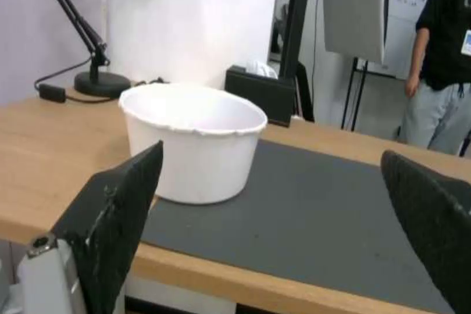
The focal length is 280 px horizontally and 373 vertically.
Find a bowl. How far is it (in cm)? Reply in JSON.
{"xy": [194, 138], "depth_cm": 35.6}
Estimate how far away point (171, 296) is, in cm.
119.4
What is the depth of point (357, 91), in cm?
294.4
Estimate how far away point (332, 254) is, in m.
0.37
